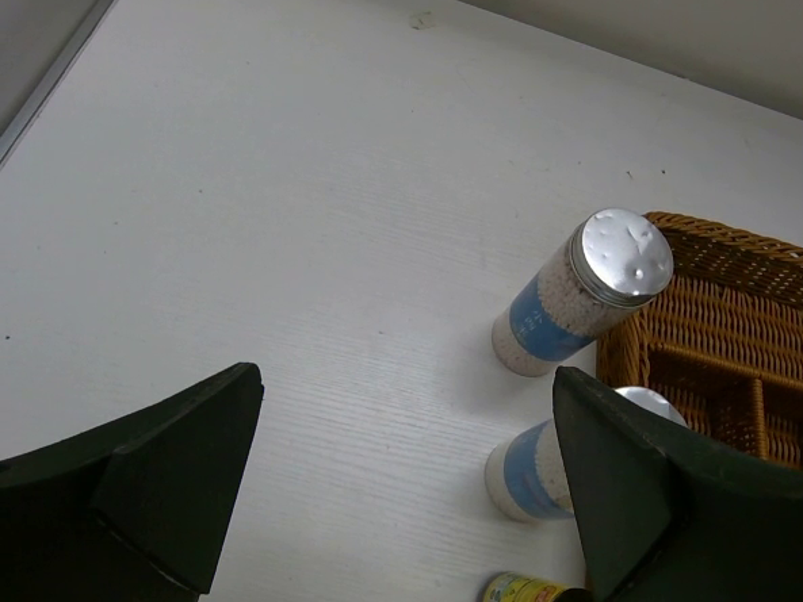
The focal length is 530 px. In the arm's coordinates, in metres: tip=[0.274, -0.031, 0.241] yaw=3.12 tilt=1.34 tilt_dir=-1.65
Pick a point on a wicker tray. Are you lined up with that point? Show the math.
Wicker tray: pixel (750, 342)
Spot straight below the gripper: (331, 488)
Error right in the image ~ 0.353 m
Error up in the image ~ 0.134 m
Image right, in the arm's axes = (cos(yaw), sin(yaw)) = (cos(3.12), sin(3.12)) = (-1.000, 0.022)
Image up, in the arm's axes = (-sin(yaw), cos(yaw)) = (-0.022, -1.000)
Move = error right * image right + error up * image up = 0.353 * (-1.000, 0.022) + 0.134 * (-0.022, -1.000) = (-0.356, -0.126) m
Target = tip + move = (0.274, -0.031) + (-0.356, -0.126) = (-0.082, -0.157) m
Length of the move = sqrt((-0.356)**2 + (-0.126)**2) = 0.378 m
Lined up (within 0.02 m)? 0.378 >= 0.02, so no
